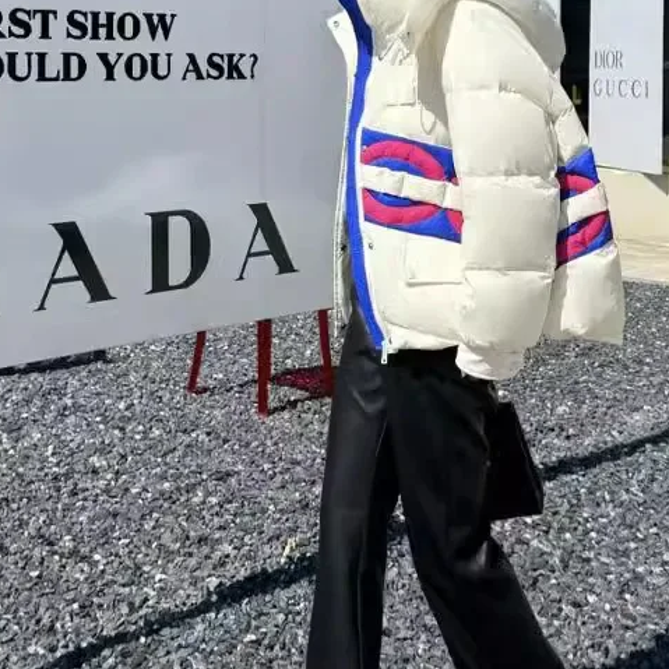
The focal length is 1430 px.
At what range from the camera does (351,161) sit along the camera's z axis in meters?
2.65

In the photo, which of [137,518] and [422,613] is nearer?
[422,613]

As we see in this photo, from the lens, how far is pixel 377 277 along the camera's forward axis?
8.35 ft

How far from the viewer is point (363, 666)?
9.03ft

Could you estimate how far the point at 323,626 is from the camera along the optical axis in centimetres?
275

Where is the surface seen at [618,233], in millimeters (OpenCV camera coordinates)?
(2190, -775, 10971)

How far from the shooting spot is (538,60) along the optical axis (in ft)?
8.08

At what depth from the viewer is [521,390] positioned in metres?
6.24

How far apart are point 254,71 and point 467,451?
1.61 metres

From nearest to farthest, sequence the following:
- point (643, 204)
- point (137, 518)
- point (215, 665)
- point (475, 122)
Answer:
point (475, 122) < point (215, 665) < point (137, 518) < point (643, 204)

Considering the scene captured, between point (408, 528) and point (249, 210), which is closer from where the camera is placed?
point (408, 528)

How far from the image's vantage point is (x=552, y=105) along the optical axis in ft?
8.11

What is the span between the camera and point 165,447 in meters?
5.35

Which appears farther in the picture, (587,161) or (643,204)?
(643,204)

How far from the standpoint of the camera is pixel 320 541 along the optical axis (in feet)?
9.05

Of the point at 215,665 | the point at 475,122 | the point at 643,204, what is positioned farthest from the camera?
the point at 643,204

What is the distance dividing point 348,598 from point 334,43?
1.85 m

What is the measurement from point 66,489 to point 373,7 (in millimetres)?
2804

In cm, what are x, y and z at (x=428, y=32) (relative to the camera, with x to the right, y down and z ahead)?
(17, -53, 248)

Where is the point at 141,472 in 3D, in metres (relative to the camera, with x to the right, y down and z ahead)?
(-0.67, 0.47, 5.06)

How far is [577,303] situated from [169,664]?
1.60 meters

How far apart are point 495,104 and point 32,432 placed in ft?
11.8

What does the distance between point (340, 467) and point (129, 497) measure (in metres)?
2.21
